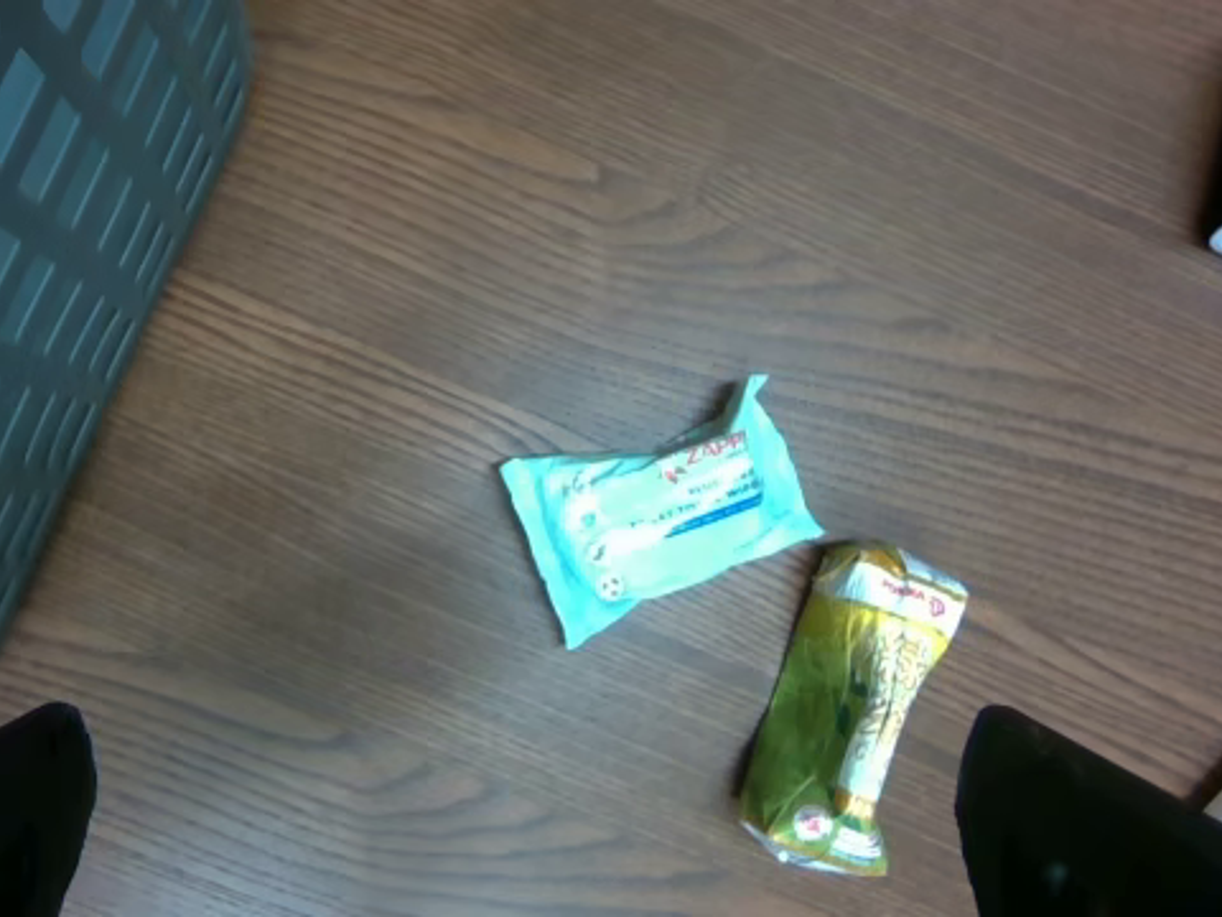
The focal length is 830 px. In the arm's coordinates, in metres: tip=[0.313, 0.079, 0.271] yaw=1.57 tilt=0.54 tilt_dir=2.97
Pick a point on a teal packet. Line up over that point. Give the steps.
Teal packet: pixel (642, 523)
Spot straight below the gripper: (445, 584)
Gap right in the image ~ 0.082 m
Gap up in the image ~ 0.028 m
Image right, in the arm's axes = (cos(yaw), sin(yaw)) = (cos(1.57), sin(1.57)) = (0.001, 1.000)
Image up, in the arm's axes = (-sin(yaw), cos(yaw)) = (-1.000, 0.001)
Move = gap right * image right + gap up * image up = 0.082 * (0.001, 1.000) + 0.028 * (-1.000, 0.001) = (-0.028, 0.082) m
Target = tip + move = (0.313, 0.079) + (-0.028, 0.082) = (0.285, 0.161) m
Length of the move = sqrt((-0.028)**2 + 0.082**2) = 0.087 m
Lined up to begin with (within 0.02 m)? 0.087 >= 0.02, so no
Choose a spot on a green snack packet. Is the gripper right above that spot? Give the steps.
Green snack packet: pixel (884, 607)
Spot straight below the gripper: (445, 584)
Gap right in the image ~ 0.180 m
Gap up in the image ~ -0.006 m
Image right, in the arm's axes = (cos(yaw), sin(yaw)) = (cos(1.57), sin(1.57)) = (0.001, 1.000)
Image up, in the arm's axes = (-sin(yaw), cos(yaw)) = (-1.000, 0.001)
Move = gap right * image right + gap up * image up = 0.180 * (0.001, 1.000) + (-0.006) * (-1.000, 0.001) = (0.006, 0.180) m
Target = tip + move = (0.313, 0.079) + (0.006, 0.180) = (0.319, 0.259) m
Length of the move = sqrt(0.006**2 + 0.180**2) = 0.180 m
Lined up (within 0.02 m)? 0.180 >= 0.02, so no
